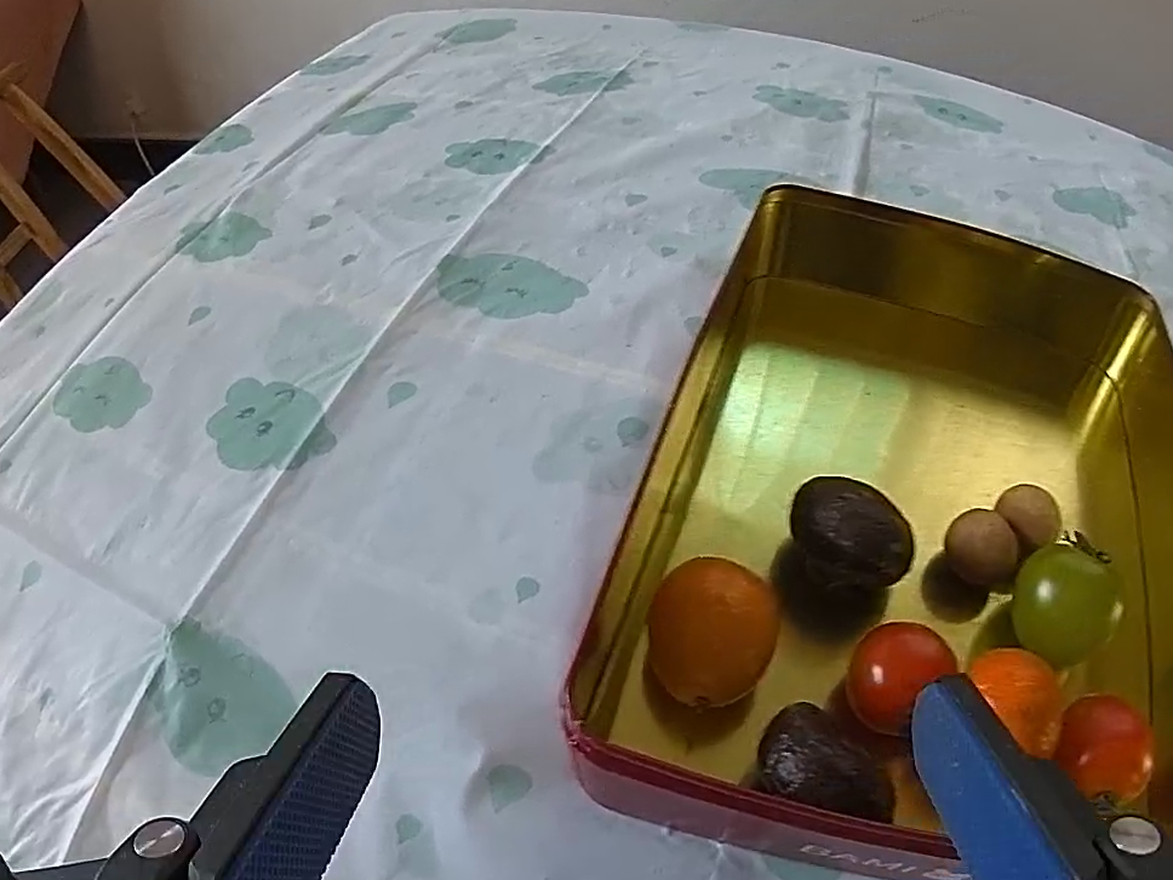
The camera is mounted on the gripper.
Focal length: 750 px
Looking from the bottom of the picture upward, is the dark wrinkled fruit at pixel (808, 763) seen later than the orange at pixel (714, 615)?
no

Rotating the picture 90 degrees counterclockwise, which would sit farther left, the dark wrinkled fruit at pixel (808, 763) or the orange at pixel (714, 615)?
the orange

Explaining to a person looking back at the camera: is the red tomato at pixel (896, 658) on their left or right relative to the orange at pixel (714, 615)?
left

If this photo were rotated 360 degrees, which side would the red tomato at pixel (896, 658) be on, left or right?
right

